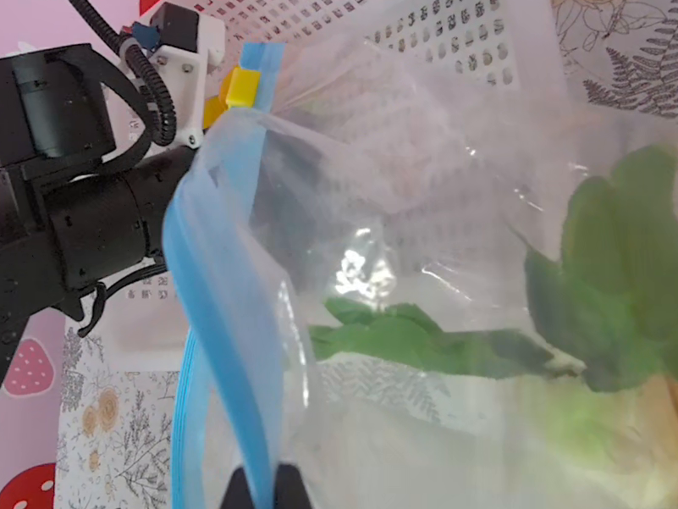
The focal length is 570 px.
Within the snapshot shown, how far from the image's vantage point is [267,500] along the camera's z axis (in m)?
0.087

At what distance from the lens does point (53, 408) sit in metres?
0.725

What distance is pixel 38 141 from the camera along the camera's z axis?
26.9 centimetres

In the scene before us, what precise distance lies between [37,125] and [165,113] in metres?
0.069

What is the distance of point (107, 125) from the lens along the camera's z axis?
294 mm

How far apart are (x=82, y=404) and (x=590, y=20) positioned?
1.972 feet

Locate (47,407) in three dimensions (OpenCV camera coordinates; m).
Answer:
(-0.376, 0.181, 0.718)

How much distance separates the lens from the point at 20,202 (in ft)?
0.859

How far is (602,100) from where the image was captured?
0.322 metres

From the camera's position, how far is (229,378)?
86mm

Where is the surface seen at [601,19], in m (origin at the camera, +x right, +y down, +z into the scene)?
(0.144, -0.125, 0.325)

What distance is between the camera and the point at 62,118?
0.275 metres
